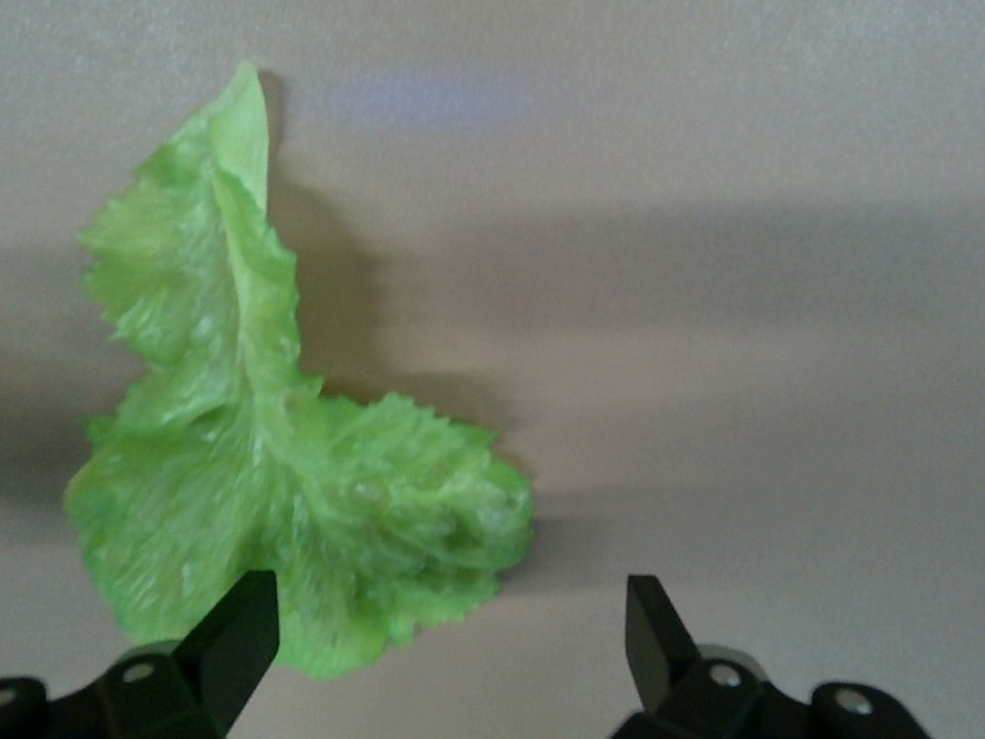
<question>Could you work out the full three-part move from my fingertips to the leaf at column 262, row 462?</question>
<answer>left: 5.2 cm, up: 3.6 cm, forward: 0.0 cm</answer>
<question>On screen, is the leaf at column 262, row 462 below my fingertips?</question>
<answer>no</answer>
